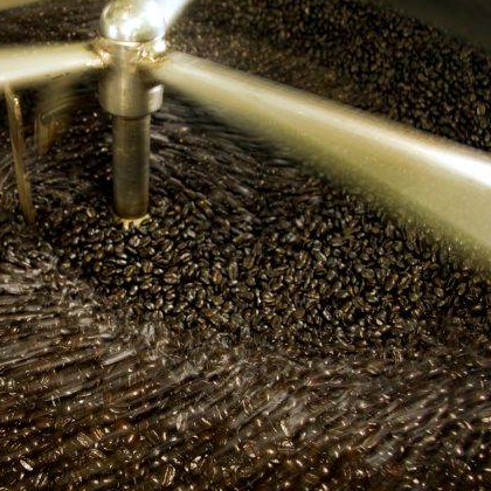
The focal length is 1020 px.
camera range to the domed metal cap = 899 millimeters
